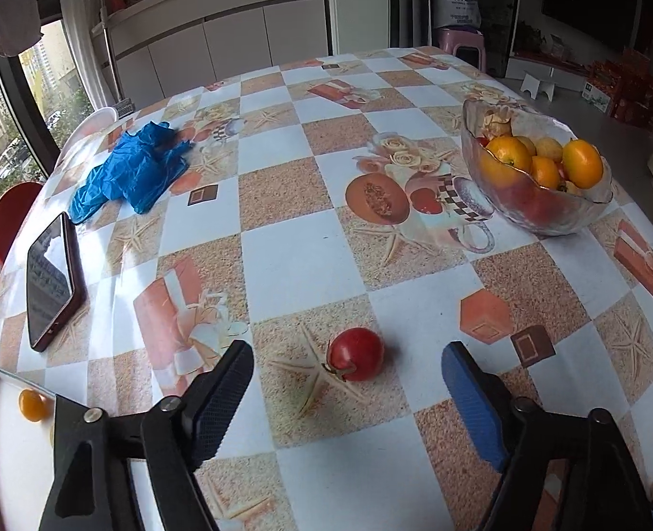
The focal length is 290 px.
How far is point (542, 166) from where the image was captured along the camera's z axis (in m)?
0.151

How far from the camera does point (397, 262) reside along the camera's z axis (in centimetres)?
16.2

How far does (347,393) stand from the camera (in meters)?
0.124

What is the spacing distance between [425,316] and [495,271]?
0.179 ft

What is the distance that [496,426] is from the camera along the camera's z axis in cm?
5.7

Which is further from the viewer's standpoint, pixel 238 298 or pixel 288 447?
pixel 238 298

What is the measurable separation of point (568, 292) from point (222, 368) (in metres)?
0.192

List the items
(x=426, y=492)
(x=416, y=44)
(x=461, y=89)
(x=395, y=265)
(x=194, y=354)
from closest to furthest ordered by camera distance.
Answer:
1. (x=426, y=492)
2. (x=194, y=354)
3. (x=395, y=265)
4. (x=461, y=89)
5. (x=416, y=44)

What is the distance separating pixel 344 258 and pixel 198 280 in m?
0.090

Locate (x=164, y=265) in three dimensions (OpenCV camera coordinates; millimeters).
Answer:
(-111, 0, 179)

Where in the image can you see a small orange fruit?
(33, 404)

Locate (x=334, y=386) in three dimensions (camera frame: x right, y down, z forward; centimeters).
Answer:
(0.3, 5.6, 12.7)

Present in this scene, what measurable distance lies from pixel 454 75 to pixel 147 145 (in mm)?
403

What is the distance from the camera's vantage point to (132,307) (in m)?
0.163

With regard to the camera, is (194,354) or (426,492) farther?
(194,354)

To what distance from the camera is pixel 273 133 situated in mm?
261

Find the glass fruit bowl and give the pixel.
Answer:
(539,174)

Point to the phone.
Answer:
(51, 282)

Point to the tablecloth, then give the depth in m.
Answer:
(297,244), 0.177 m

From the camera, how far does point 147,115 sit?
365 mm

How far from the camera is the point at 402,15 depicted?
978 mm
